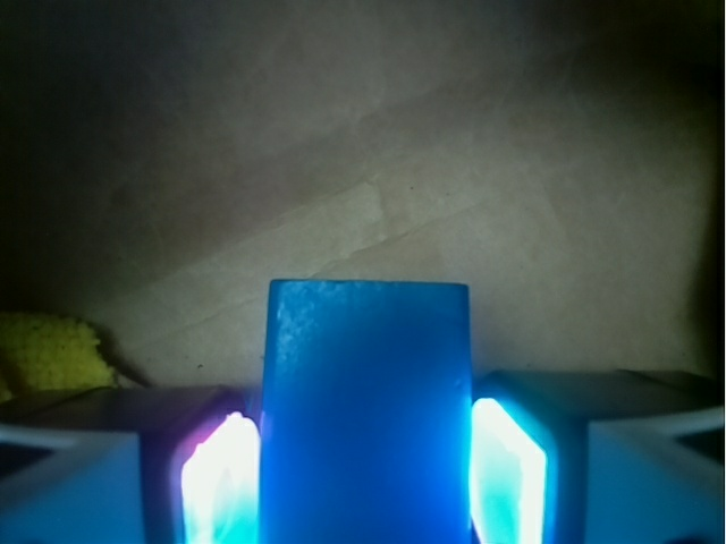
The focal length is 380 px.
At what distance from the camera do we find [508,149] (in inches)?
2.69

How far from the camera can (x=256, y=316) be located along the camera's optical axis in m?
0.065

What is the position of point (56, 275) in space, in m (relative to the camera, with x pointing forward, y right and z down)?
(0.059, -0.048, 0.000)

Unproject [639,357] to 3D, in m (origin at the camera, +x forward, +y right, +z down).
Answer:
(0.065, 0.054, 0.015)

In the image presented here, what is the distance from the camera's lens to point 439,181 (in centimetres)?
6.8

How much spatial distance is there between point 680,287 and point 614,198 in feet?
0.070

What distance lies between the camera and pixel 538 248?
68 mm

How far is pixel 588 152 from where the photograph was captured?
0.069 metres

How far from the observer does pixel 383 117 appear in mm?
64

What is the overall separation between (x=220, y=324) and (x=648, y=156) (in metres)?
0.087

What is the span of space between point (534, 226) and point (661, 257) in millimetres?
26

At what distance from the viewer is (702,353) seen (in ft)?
0.211

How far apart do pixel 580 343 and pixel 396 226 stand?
0.129ft

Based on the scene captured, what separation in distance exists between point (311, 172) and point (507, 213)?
0.120 feet

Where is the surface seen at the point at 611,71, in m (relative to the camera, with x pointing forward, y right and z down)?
(0.067, 0.052, -0.040)

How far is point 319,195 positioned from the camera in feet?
0.215

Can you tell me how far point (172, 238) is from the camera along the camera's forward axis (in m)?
0.062
